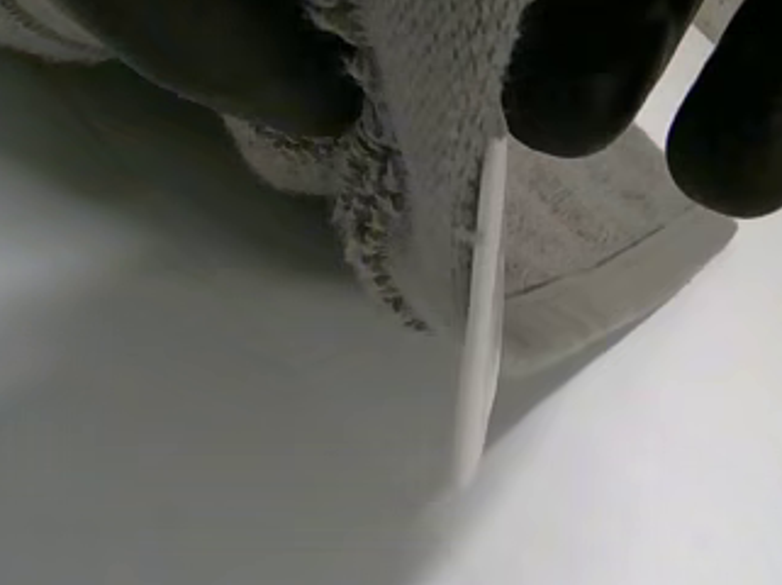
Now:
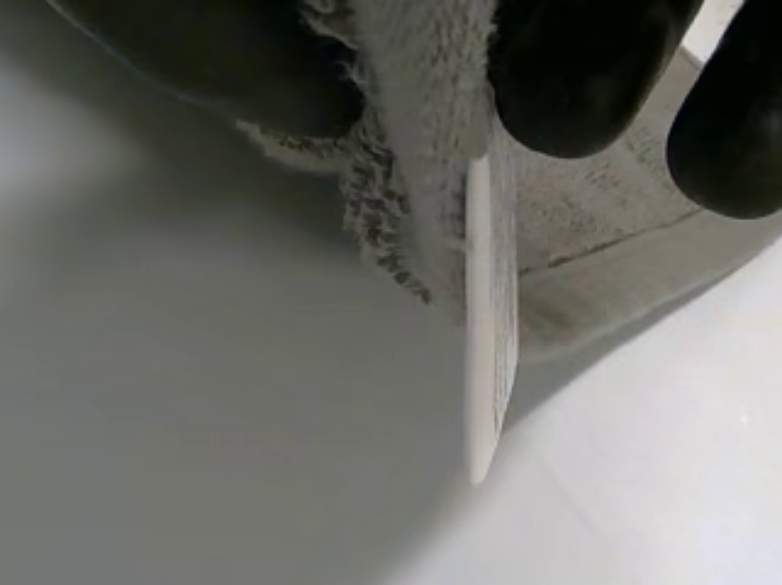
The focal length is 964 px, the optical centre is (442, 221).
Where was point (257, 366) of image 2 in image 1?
[128, 456]
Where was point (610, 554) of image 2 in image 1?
out of view
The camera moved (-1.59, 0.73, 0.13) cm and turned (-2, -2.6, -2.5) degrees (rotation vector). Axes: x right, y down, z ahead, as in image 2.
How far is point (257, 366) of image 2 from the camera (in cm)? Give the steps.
In image 1: (128, 456)
Lens distortion: small
Corrected for the turn = (128, 456) rotated by (2, 2.6, 2.5) degrees = (169, 405)
Disparity in x = 169 − 257 = -88 px
Pixels from centre = 169 − 442 = -273 px
Depth = (focal length × move right − pixels from centre × move ahead) ÷ disparity = (964 × (-1.59) − (-273) × 0.13) ÷ (-88) = (-1532.76 − (-35.49)) ÷ (-88) = -1497.27 ÷ (-88) = 17.0 cm
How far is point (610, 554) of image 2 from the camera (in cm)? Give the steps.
In image 1: out of view, so can't triangulate
Depth ≈ 19.3 cm
